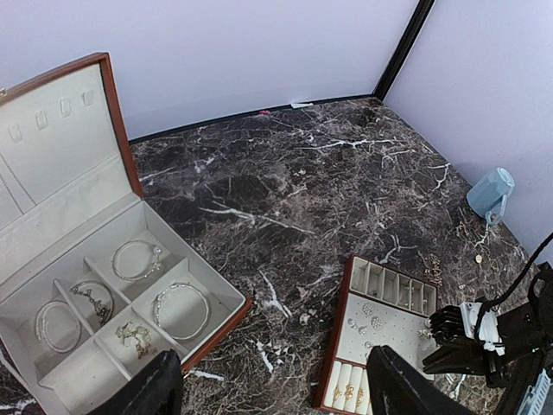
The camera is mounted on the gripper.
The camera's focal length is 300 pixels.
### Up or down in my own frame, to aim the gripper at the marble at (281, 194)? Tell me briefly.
Shift down.

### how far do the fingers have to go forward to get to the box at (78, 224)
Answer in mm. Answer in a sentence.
Projected onto the approach axis, the distance from the fingertips to the box at (78, 224) comes to 185 mm.

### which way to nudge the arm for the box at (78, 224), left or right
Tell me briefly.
Measured against the claw, the box at (78, 224) lies left.

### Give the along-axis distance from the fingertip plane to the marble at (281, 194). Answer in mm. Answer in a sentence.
Counting only the direction the gripper points, the marble at (281, 194) is ahead of the jaw tips by 372 mm.

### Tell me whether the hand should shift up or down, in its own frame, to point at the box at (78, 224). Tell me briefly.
It's down in the gripper's frame.

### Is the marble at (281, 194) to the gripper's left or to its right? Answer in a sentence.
To grasp the marble at (281, 194), the jaws have to slide right.

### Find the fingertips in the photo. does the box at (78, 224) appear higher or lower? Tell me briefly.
In the photo, the box at (78, 224) appears higher than the fingertips.

